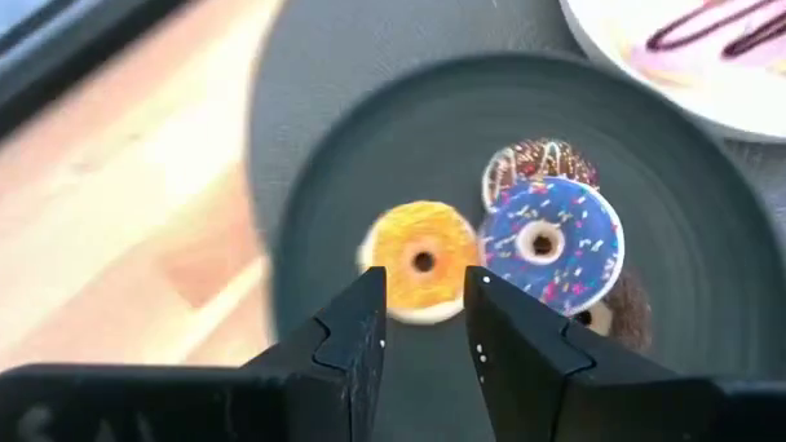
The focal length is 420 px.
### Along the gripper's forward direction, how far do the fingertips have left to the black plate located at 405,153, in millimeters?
85 mm

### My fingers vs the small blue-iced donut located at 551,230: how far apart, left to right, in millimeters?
right 50 mm

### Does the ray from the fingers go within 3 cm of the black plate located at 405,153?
yes

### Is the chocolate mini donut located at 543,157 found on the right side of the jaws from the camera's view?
yes

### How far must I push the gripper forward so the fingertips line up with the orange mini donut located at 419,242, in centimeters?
4.8 cm

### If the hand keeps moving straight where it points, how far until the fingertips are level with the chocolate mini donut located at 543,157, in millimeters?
73 mm

